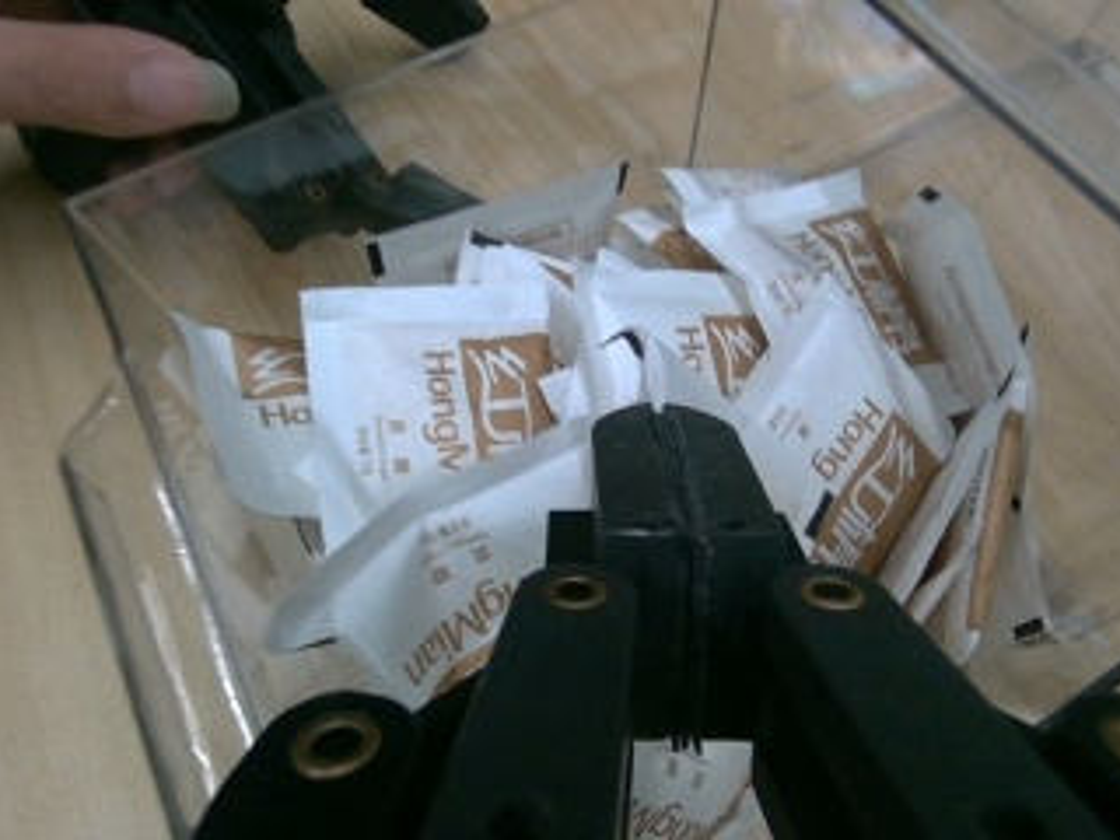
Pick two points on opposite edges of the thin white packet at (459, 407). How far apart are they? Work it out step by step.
True size ~ 4.3 cm
Endpoints: (315, 419), (541, 401)
Size in the image = sqrt((541 - 315)**2 + (419 - 401)**2) = 227 px
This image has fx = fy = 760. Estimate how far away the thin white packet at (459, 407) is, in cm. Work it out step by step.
Depth = focal length * true size / size in the image = 760 * 4.3 / 227 = 14.4 cm
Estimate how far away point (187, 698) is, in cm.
9.8
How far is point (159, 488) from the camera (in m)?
0.108
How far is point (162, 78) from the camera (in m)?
0.166
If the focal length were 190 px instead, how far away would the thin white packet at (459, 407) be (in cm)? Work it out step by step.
Depth = focal length * true size / size in the image = 190 * 4.3 / 227 = 3.6 cm
